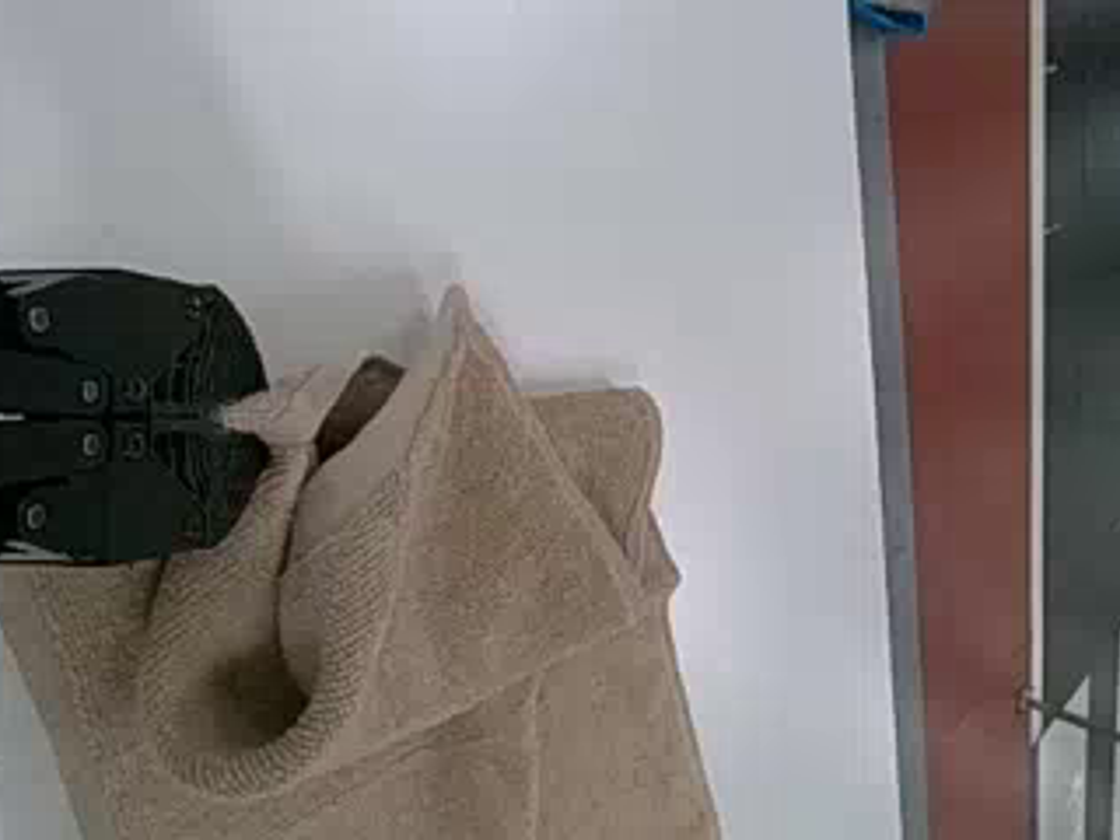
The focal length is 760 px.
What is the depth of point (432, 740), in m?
0.32
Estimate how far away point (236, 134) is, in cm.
24.9
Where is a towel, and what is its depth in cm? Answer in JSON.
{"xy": [421, 642], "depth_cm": 29.6}
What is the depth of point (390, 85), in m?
0.28
